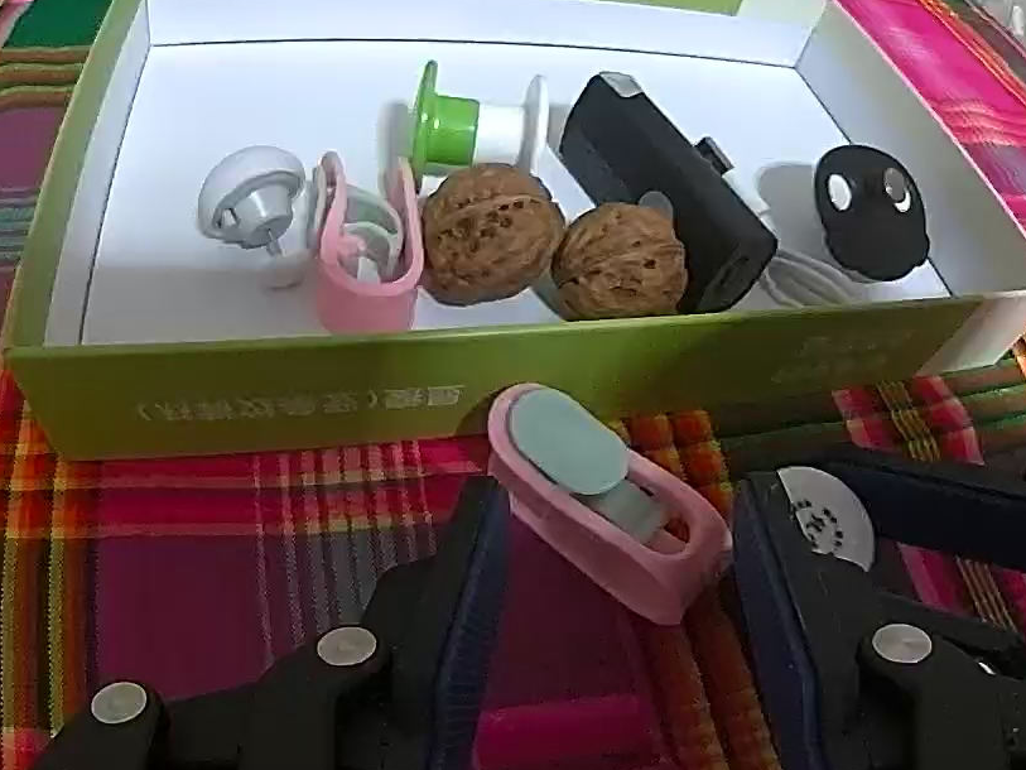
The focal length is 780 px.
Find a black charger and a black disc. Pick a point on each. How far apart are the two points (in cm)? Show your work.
Black charger: at (665, 186), depth ≈ 19.2 cm
Black disc: at (867, 211), depth ≈ 21.4 cm
Difference across the image ≈ 5.9 cm
Depth difference = 21.4 - 19.2 = 2.2 cm
Distance = √(difference across the image² + depth difference²) = √(5.9² + 2.2²) = 6.3 cm
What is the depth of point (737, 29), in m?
0.275
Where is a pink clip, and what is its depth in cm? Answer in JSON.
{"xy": [608, 514], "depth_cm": 13.1}
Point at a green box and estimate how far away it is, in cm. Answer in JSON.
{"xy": [495, 375], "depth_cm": 13.9}
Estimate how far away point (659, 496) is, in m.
0.135
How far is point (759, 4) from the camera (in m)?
0.269
